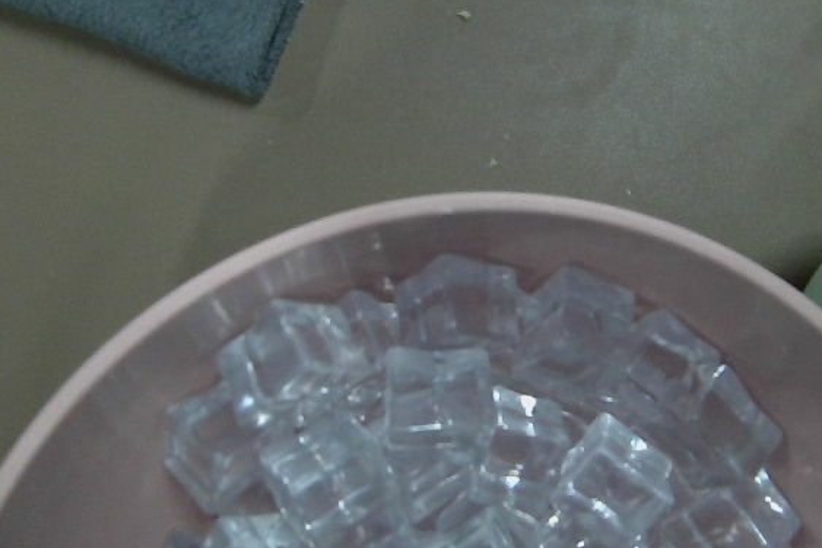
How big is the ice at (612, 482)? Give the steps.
True span ~ 2.7 cm
Opposite edges: (571, 451), (659, 517)
Span in the image = sqrt((659 - 571)**2 + (517 - 451)**2) = 110 px
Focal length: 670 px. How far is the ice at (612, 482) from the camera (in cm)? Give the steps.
Depth = focal length * true span / span in the image = 670 * 2.7 / 110 = 16.4 cm
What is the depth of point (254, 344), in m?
0.164
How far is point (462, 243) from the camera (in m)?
0.177
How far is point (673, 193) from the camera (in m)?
0.225
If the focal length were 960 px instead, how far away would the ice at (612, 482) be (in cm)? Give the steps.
Depth = focal length * true span / span in the image = 960 * 2.7 / 110 = 23.6 cm
